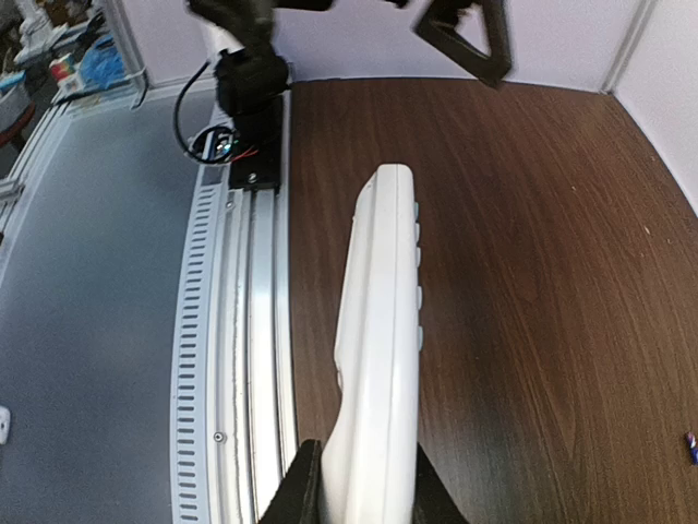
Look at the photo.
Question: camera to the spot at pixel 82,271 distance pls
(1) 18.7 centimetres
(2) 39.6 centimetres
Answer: 2

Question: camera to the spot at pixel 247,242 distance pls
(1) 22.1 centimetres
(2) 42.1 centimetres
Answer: 2

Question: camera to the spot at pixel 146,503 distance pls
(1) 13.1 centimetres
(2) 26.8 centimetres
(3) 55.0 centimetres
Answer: 2

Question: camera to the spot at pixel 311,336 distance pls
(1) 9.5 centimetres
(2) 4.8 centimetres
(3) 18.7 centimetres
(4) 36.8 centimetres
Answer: 4

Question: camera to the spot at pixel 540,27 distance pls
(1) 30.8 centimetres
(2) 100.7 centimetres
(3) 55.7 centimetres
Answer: 3

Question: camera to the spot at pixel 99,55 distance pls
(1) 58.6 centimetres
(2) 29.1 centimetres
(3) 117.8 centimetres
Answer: 1

